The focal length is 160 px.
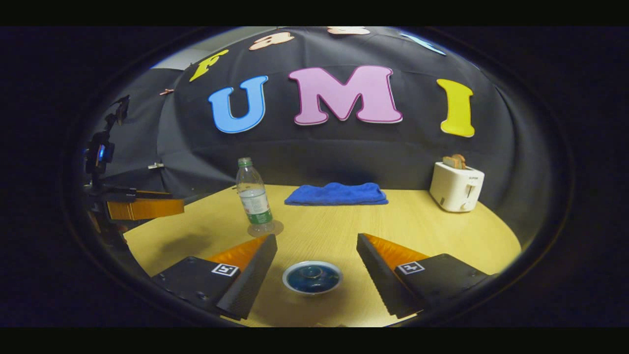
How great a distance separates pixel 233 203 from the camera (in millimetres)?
521

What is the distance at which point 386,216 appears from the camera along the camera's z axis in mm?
395

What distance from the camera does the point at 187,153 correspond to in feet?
1.986

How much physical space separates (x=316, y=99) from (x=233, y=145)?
41.8cm

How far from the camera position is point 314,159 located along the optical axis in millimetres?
577

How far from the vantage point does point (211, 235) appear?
325 millimetres

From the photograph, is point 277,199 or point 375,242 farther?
point 277,199

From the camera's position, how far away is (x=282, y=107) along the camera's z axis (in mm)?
505

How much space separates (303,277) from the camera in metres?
0.191

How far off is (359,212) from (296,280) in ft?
0.988

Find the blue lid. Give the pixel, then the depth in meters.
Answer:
(312, 273), 0.197 meters

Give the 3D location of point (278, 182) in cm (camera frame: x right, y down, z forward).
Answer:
(-15.9, 0.5, 66.7)

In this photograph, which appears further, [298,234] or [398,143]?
[398,143]

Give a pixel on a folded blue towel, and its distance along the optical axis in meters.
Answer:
(337, 193), 0.521 meters

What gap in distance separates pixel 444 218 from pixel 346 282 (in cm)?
35.3

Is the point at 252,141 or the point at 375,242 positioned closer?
the point at 375,242

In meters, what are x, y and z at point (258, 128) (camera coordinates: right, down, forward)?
(-0.226, -0.235, 0.558)

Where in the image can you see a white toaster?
[456,187]

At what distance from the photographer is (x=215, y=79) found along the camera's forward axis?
1.558 feet

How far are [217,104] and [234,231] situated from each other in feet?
2.015
